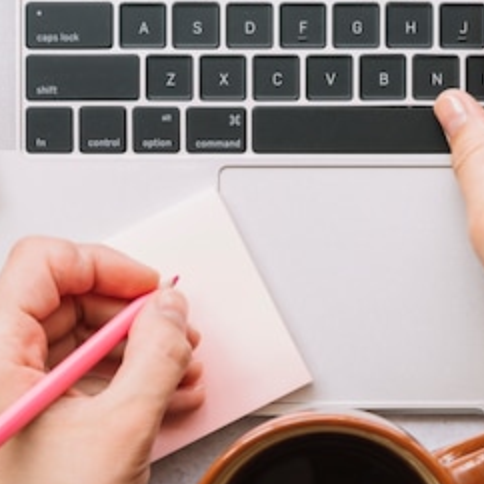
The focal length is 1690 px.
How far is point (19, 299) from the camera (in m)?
0.561
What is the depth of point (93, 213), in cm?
60.4
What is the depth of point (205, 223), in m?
0.603
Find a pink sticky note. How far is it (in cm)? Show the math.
Location: (219, 315)
Edges: (175, 207), (251, 411)
Size in the image = sqrt((251 - 175)^2 + (411 - 207)^2) = 218 px
Actual size: about 7.8 cm
Depth = focal length * actual size / size in the image = 1690 * 7.8 / 218 = 60.5 cm
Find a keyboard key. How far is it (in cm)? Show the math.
Location: (347, 131)
Edges: (253, 129), (443, 133)
Size in the image = sqrt((443 - 253)^2 + (133 - 129)^2) = 190 px
Actual size: about 6.8 cm
Depth = focal length * actual size / size in the image = 1690 * 6.8 / 190 = 60.5 cm
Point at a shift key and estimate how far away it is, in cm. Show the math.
Location: (83, 77)
Edges: (27, 79), (139, 77)
Size in the image = sqrt((139 - 27)^2 + (79 - 77)^2) = 112 px
Actual size: about 4.0 cm
Depth = focal length * actual size / size in the image = 1690 * 4.0 / 112 = 60.4 cm
